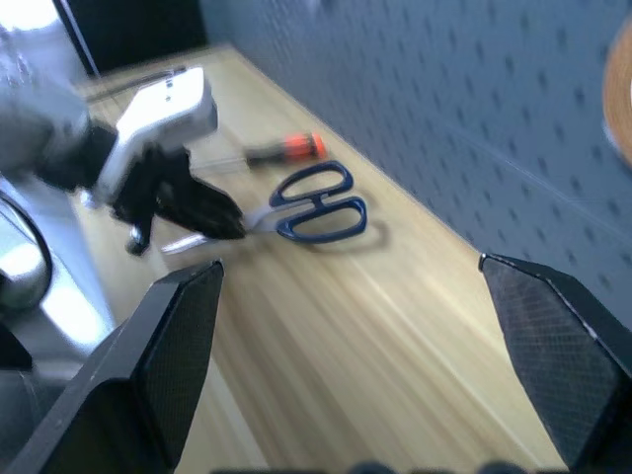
(1) Would you say the surface at (481, 169) sits under 8 inches away from the camera?
Solution: No
(2) Which of these is closer to the viewer: the surface at (80, 378) or the surface at (15, 123)?
Solution: The surface at (80, 378)
(3) The surface at (276, 62) closer than 36 inches to the lens?
Solution: Yes
(4) Work out how far the surface at (298, 217) is from the camera's viewpoint. Use inches.
Solution: 14 inches
(5) What distance is there between the surface at (298, 217) and the surface at (80, 378)? Use inches.
Solution: 12 inches
(6) Report the depth value at the surface at (267, 213). Use inches.
Solution: 14 inches
(7) Checking: how far is the surface at (166, 201) from my camera right now? Use inches.
Solution: 11 inches
